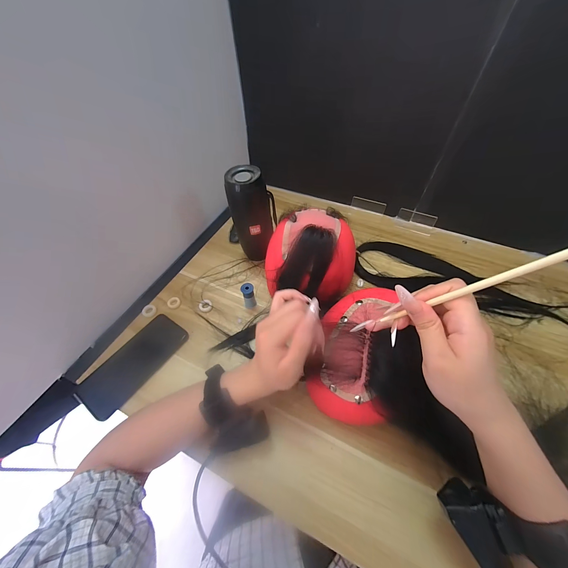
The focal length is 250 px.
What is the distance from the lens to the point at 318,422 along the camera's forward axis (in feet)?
1.11

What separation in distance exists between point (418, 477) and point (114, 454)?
1.179 feet

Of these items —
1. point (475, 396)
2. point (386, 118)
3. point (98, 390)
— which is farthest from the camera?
point (386, 118)

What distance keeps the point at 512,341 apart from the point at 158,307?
1.993 ft

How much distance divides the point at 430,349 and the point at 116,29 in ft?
1.69

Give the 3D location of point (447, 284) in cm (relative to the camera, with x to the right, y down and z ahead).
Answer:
(13.8, 0.1, 20.7)

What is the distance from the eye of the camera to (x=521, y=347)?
0.40 meters

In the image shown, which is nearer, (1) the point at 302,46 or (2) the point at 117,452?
(2) the point at 117,452

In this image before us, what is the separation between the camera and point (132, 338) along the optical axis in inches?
16.46

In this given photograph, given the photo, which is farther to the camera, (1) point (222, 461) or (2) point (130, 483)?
(1) point (222, 461)

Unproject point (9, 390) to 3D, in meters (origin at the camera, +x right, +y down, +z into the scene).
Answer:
(-0.354, 0.137, 0.317)

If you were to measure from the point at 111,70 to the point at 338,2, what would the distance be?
0.43m

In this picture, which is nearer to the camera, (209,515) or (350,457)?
(350,457)

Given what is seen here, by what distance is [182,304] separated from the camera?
1.496 ft

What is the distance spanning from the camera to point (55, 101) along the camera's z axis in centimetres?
23.8

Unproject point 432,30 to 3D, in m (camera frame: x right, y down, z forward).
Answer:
(0.277, -0.471, 0.457)

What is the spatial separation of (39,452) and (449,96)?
1.65m

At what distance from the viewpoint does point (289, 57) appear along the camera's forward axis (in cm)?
49.9

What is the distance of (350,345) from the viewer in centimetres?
28.8

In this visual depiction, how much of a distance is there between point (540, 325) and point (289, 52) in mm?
688

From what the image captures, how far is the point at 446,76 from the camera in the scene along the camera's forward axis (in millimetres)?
475

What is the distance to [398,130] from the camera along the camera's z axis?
54.6 cm

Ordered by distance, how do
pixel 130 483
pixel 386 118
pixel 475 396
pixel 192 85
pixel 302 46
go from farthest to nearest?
pixel 386 118, pixel 302 46, pixel 192 85, pixel 130 483, pixel 475 396
